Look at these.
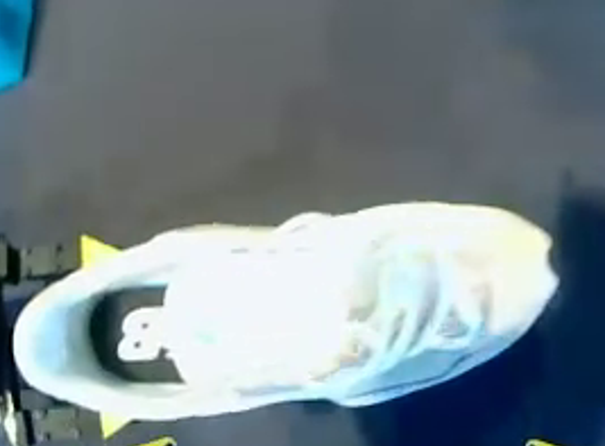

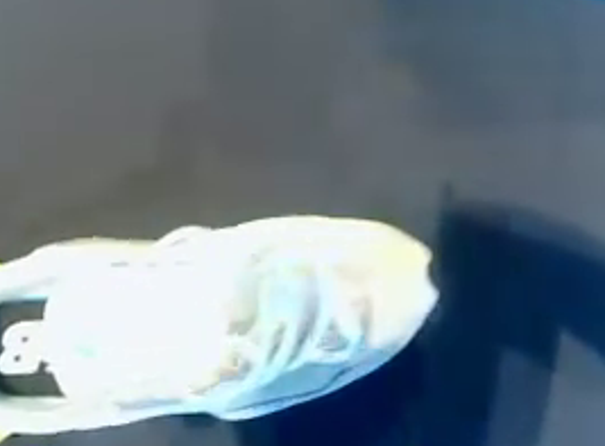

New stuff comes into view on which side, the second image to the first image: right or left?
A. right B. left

B

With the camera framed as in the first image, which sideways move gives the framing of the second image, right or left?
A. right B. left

A

